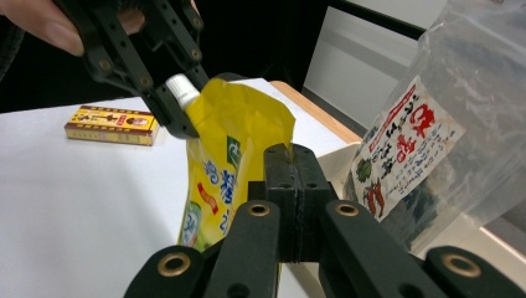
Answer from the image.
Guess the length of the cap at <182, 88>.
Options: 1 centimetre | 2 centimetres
2 centimetres

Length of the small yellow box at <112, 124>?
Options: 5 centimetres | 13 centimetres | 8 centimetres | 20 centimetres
13 centimetres

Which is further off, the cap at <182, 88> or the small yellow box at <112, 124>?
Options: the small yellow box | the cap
the small yellow box

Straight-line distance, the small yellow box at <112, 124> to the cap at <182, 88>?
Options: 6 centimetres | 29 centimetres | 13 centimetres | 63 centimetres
29 centimetres

